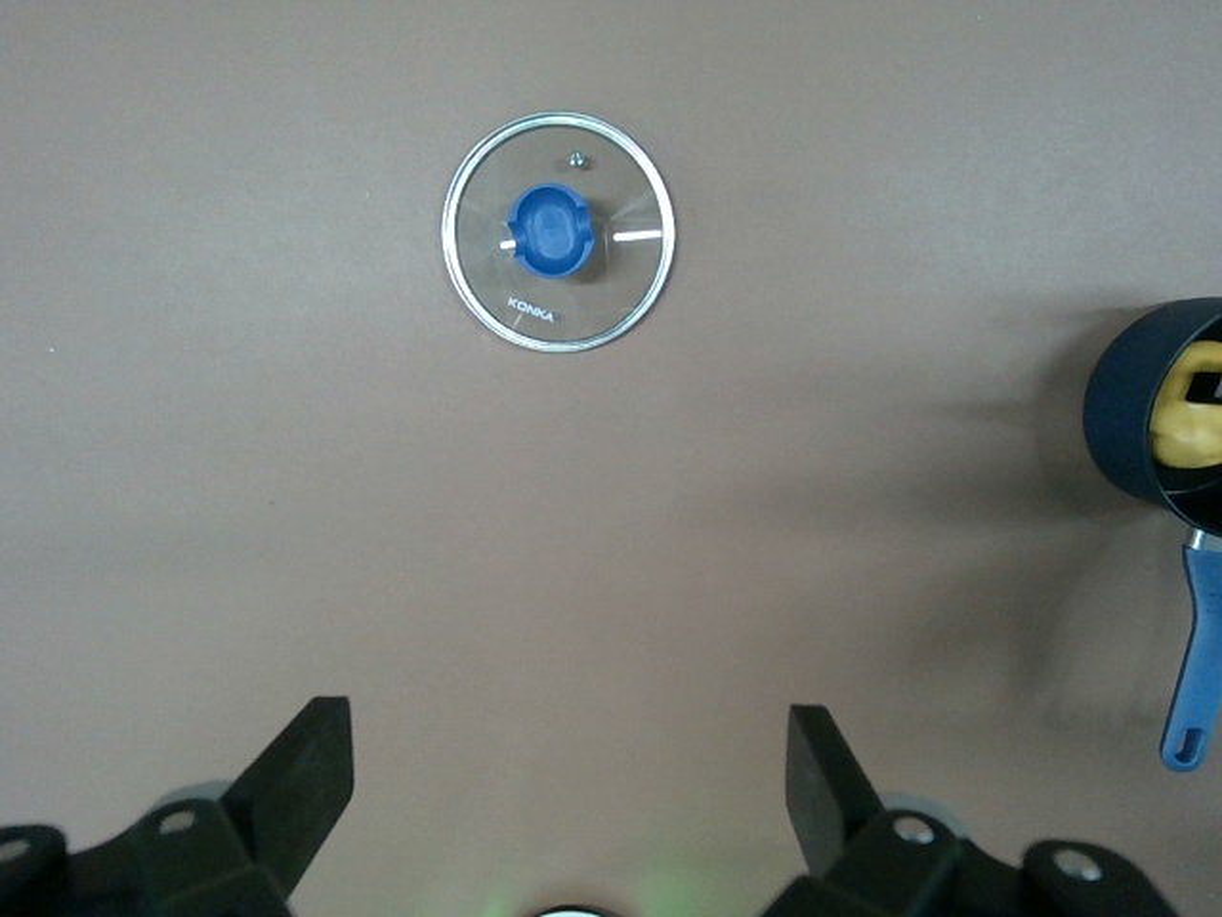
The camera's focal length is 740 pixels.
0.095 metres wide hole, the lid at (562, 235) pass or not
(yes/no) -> No.
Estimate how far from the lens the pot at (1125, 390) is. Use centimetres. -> Around 51.5 centimetres.
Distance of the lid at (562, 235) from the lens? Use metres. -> Around 0.505 metres.
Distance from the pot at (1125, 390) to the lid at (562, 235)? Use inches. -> Around 16.1 inches.
